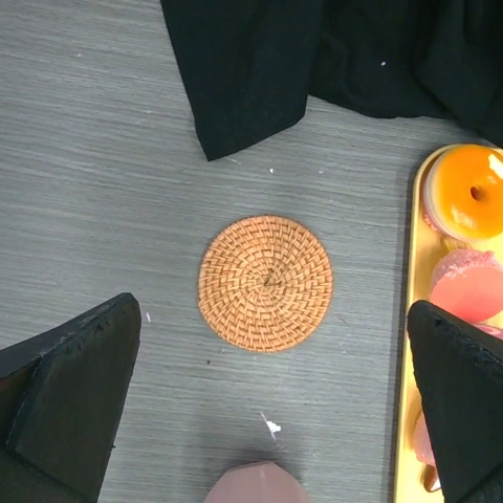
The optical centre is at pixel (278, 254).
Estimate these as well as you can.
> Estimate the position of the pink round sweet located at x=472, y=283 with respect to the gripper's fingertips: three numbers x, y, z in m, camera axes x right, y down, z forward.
0.133, 0.002, 0.154
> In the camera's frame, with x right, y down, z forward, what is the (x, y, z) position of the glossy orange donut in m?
0.134, -0.049, 0.313
